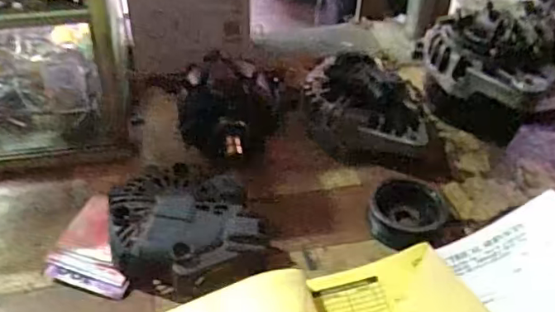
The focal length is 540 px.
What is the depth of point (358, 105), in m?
0.505
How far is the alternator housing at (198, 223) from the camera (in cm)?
42.8
